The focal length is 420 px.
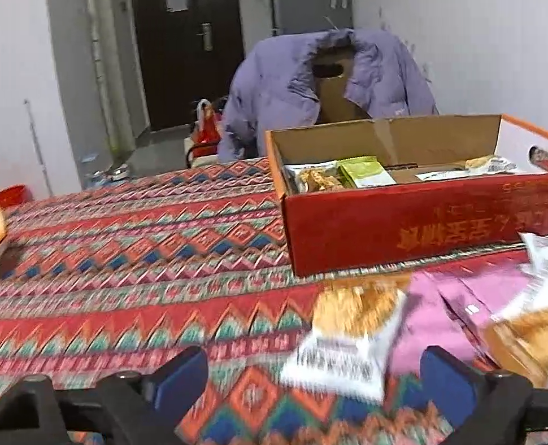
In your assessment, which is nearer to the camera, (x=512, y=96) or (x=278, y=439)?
(x=278, y=439)

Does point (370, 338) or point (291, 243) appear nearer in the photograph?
point (370, 338)

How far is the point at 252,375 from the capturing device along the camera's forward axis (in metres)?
0.243

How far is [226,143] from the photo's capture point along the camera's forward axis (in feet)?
4.276

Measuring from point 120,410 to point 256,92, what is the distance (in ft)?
3.916

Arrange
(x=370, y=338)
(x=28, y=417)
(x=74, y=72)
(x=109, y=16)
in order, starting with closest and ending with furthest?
(x=28, y=417) < (x=370, y=338) < (x=74, y=72) < (x=109, y=16)

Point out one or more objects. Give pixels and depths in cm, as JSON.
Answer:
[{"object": "white cracker packet", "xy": [347, 341], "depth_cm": 22.9}, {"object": "purple jacket", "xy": [281, 81], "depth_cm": 115.3}, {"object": "red cardboard box", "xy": [443, 217], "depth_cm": 31.6}]

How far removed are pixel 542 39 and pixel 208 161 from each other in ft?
3.842

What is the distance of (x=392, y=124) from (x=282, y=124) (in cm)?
69.7

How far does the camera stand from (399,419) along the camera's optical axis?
19.8 centimetres

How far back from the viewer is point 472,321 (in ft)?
0.769

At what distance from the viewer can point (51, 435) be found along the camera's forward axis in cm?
6.4

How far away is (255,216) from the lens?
1.482 ft

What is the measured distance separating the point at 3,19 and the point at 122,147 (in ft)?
6.265

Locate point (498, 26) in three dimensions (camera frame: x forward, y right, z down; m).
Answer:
(1.144, 0.720, -0.664)

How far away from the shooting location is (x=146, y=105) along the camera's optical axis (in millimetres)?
4505

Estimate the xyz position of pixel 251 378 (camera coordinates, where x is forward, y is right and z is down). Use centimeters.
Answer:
(24.1, -1.5, 9.3)

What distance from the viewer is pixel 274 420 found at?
8.28 inches
